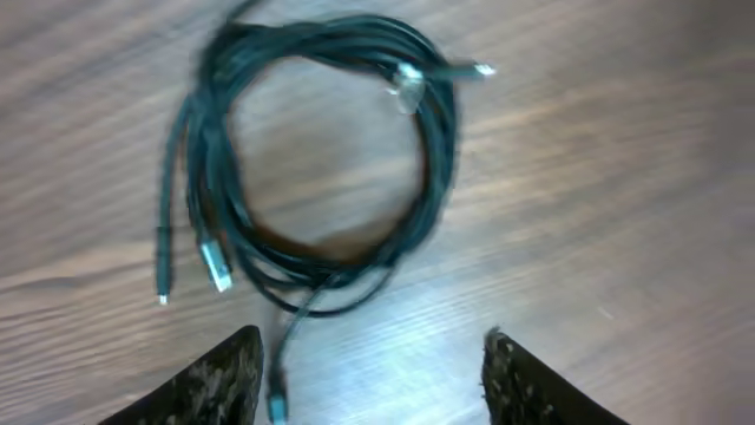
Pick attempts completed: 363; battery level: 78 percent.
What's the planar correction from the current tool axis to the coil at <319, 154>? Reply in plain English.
Needs 3.0 centimeters left and 1.3 centimeters up to point at the coil at <319, 154>.
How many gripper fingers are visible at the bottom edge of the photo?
Two gripper fingers.
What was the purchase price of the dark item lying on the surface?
The photo cannot tell.
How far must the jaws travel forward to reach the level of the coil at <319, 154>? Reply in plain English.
I'd say 11.8 centimeters.
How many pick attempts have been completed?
363 pick attempts.
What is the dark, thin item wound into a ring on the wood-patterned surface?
It appears to be a coiled bundle of cable.
